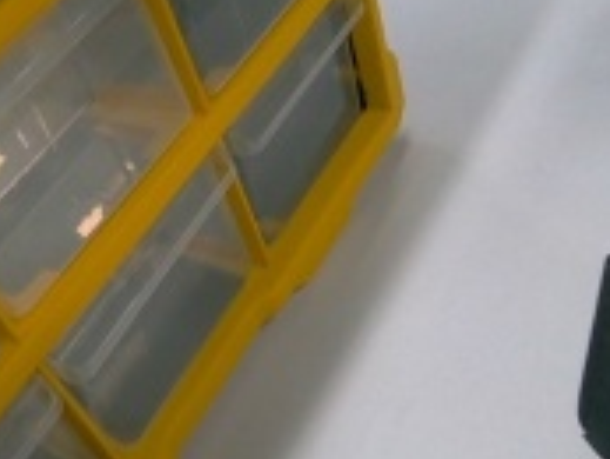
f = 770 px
closest to lens, the point at (x=252, y=150) or the point at (x=312, y=245) = The point at (x=252, y=150).
range offset the point at (x=361, y=142) behind the point at (x=273, y=404) = 7.4 centimetres.
range to the point at (x=156, y=421) = 32.4 centimetres.
the point at (x=460, y=114) camera range = 46.1 centimetres.
